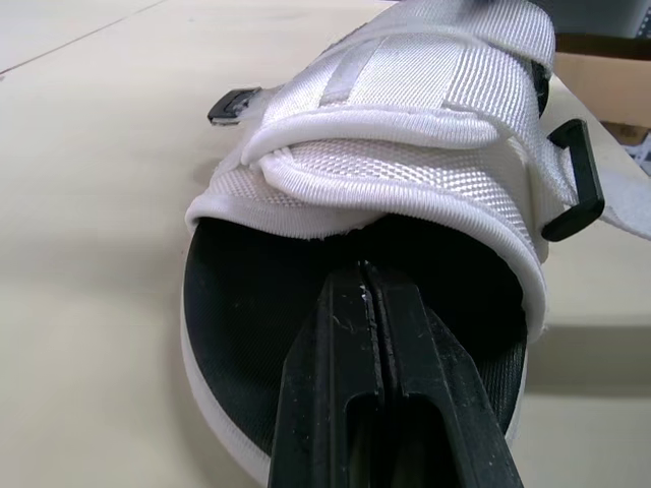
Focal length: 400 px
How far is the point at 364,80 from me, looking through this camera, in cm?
About 8.4 cm.
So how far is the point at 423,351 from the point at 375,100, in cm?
About 5.5 cm.
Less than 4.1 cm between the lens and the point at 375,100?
No.
